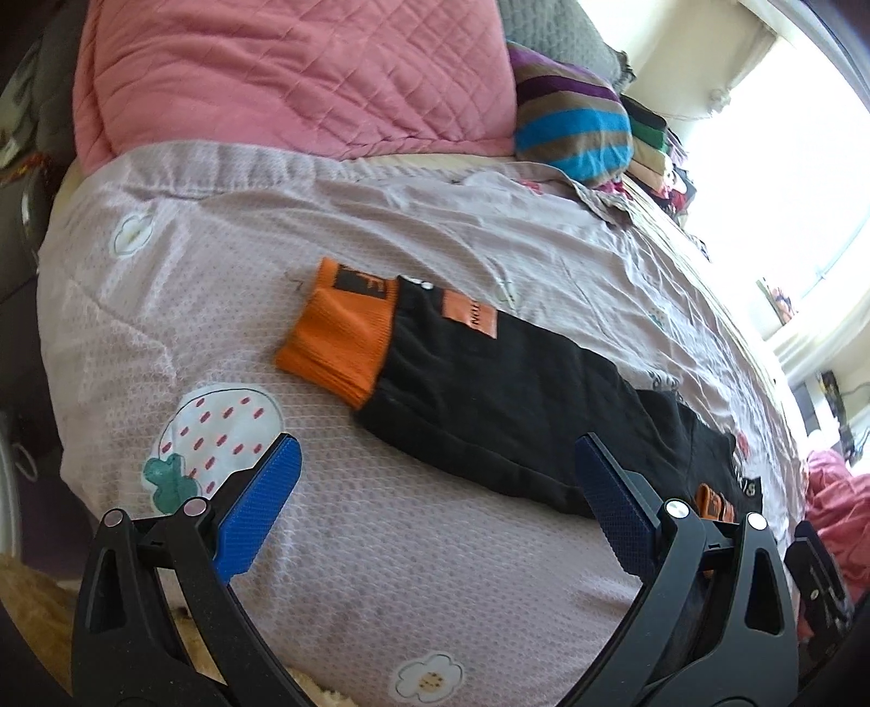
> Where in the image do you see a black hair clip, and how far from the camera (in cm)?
no black hair clip in view
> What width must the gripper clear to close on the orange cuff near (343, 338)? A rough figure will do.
5 cm
